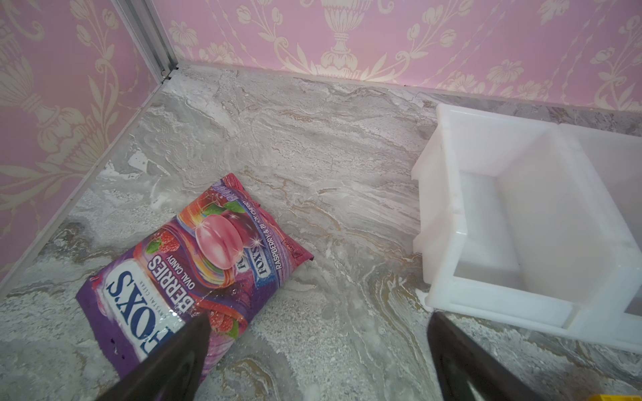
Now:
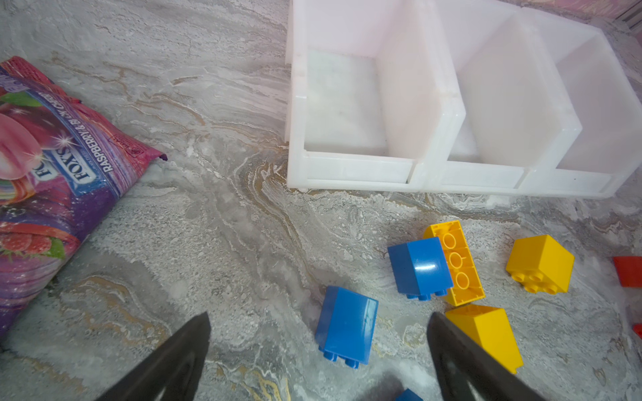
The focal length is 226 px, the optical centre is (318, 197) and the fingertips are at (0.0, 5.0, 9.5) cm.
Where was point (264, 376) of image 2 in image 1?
out of view
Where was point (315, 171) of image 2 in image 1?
[459, 297]
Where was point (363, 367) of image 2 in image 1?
out of view
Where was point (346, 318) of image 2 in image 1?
out of view
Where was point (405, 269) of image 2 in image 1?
out of view
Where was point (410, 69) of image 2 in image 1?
[554, 202]
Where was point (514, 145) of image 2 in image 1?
out of view
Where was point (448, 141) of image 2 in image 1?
[626, 294]
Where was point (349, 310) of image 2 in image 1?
out of view
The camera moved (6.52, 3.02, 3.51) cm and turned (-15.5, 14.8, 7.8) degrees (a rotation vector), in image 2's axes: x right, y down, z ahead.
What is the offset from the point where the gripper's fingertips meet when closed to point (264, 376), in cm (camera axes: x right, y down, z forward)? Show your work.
In image 1: out of view, so can't triangulate
Depth by eye ≈ 16.2 cm
Right of the camera ≈ -3.8 cm
Down from the camera ≈ 12.1 cm
From the fingertips = (right, down, depth) - fingertips = (-3.8, 12.1, 16.2) - (0.0, 5.0, 9.5) = (-3.8, 7.1, 6.7) cm
Would closing now pinch that exact spot? no
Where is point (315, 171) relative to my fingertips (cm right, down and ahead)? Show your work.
In image 1: (459, 297)
Lens distortion: small
Without the rotation = (459, 297) rotated by (15.5, -14.8, -7.8) degrees = (388, 211)
Parallax in x = 388 - 315 = 73 px
Pixels from centre = 388 - 318 = 70 px
Depth = (focal length × move right - pixels from centre × move ahead) / parallax = (226 × 6.52 - 70 × 3.51) / 73 = (1473.52 - 245.7) / 73 = 1227.82 / 73 = 16.8 cm
Right of the camera ≈ -0.2 cm
Down from the camera ≈ -1.7 cm
From the fingertips = (right, down, depth) - fingertips = (-0.2, -1.7, 16.8) - (0.0, 5.0, 9.5) = (-0.2, -6.7, 7.3) cm
Would closing now pinch that exact spot? no
